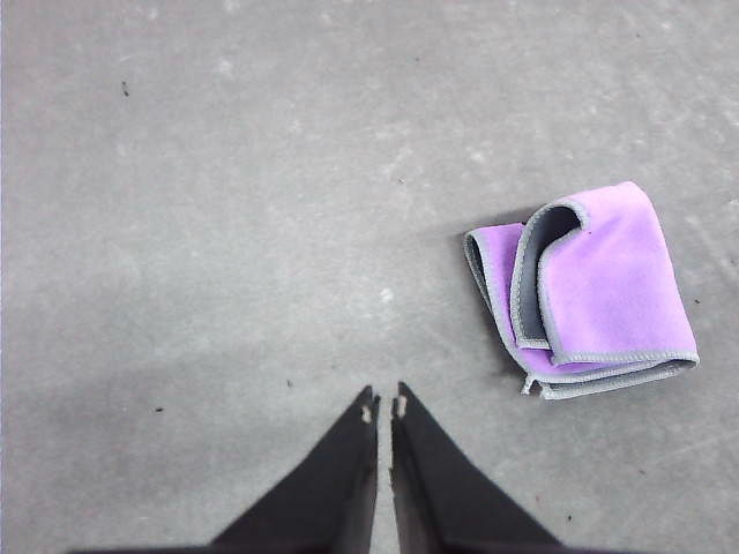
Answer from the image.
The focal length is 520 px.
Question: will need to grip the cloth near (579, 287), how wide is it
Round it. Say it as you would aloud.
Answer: Thirteen centimetres

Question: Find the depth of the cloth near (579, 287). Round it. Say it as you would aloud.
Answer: Thirty-five centimetres

